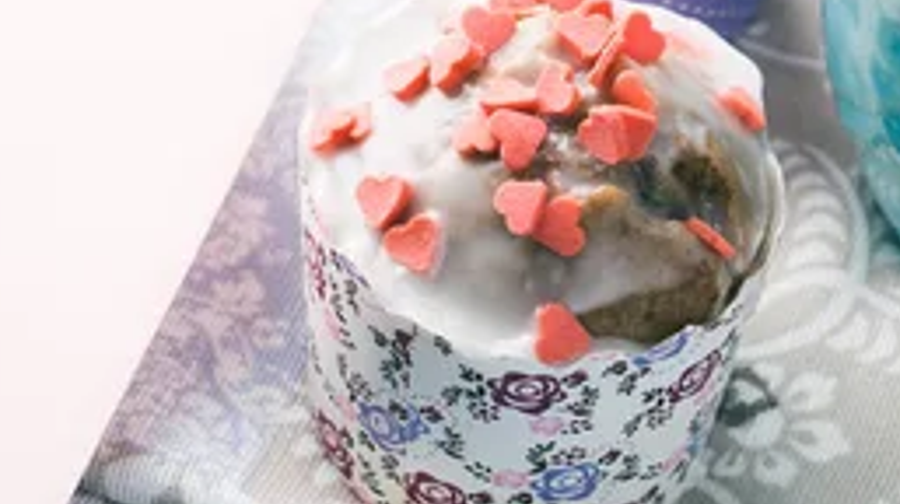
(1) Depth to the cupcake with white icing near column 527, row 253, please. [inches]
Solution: 17.1 in.
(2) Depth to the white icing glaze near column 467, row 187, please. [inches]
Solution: 17.2 in.
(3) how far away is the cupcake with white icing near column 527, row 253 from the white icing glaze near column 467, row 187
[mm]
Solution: 10 mm.
